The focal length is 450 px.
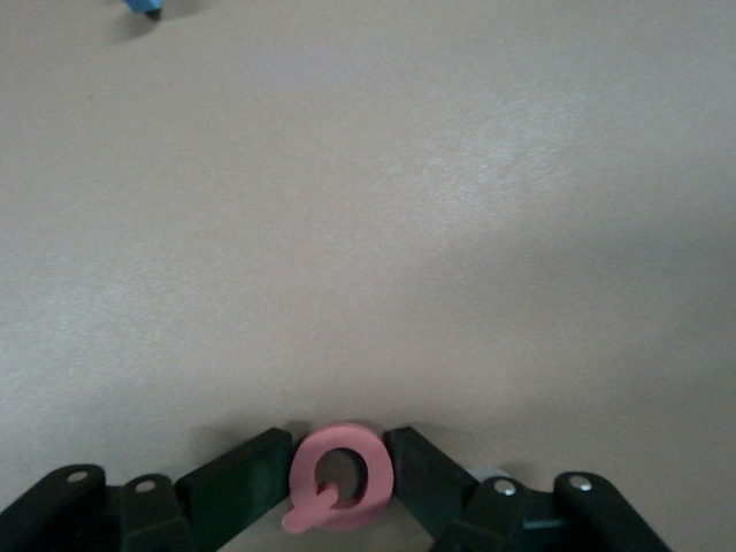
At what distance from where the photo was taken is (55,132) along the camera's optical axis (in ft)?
0.487

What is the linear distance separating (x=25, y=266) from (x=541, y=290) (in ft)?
0.561

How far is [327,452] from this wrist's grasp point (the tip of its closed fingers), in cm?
2.0

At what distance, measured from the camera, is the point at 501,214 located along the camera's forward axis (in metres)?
0.147

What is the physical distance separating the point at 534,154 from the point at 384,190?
2.01 inches

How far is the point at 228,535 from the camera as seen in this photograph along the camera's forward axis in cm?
8.6

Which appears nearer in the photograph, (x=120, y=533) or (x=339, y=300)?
(x=120, y=533)

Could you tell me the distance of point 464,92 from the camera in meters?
0.148

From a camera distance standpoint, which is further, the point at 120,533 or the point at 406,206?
the point at 406,206

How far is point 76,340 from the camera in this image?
147 mm

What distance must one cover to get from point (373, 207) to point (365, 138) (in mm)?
23

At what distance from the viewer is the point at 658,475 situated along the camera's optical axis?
14.4cm

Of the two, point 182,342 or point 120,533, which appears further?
point 182,342

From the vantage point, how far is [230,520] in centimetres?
9.0

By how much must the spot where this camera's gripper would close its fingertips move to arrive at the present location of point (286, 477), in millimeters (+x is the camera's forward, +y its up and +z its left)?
(-21, -1, 17)

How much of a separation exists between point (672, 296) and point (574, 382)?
0.141 feet

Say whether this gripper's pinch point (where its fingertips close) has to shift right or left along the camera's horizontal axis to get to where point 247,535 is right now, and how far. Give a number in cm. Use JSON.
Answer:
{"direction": "left", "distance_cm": 3.0}

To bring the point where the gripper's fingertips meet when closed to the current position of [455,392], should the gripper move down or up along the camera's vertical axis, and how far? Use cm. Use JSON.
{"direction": "up", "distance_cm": 2.6}

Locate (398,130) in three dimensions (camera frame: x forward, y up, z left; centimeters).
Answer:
(14.8, 5.0, -0.9)

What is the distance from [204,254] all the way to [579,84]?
0.137 meters

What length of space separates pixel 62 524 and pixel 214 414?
0.056 m

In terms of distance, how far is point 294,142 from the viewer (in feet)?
0.485

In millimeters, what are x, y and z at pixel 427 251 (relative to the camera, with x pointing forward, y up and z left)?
(147, 10, -18)

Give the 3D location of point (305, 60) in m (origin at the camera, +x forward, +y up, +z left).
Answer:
(0.149, 0.074, 0.022)

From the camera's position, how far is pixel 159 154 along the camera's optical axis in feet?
0.486
